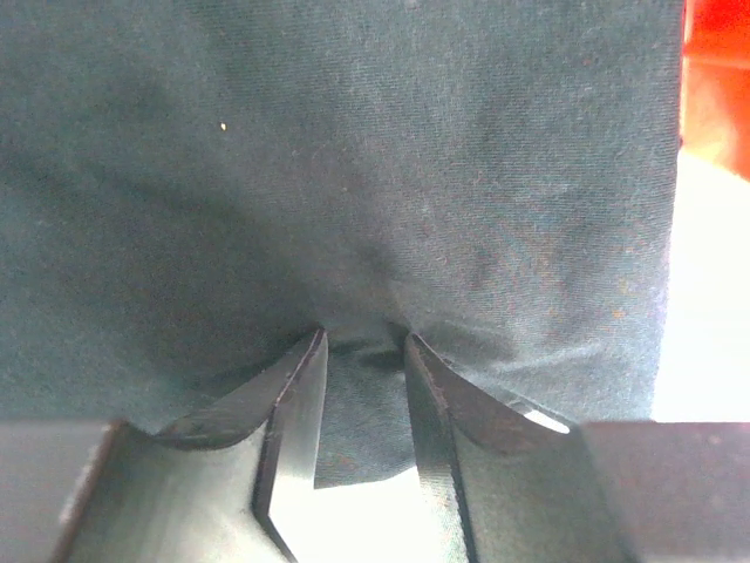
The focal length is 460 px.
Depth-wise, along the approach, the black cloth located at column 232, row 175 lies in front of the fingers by 9 mm.
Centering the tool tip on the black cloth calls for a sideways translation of 31 mm left.
